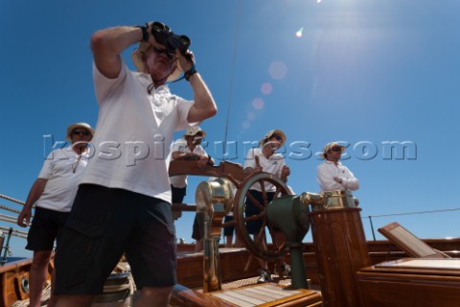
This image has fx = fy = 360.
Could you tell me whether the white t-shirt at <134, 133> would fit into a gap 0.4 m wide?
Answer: no
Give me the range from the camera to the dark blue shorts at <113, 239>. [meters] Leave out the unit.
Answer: 1.45
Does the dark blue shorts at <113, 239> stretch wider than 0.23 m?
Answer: yes
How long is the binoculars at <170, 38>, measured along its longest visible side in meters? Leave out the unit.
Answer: 0.20
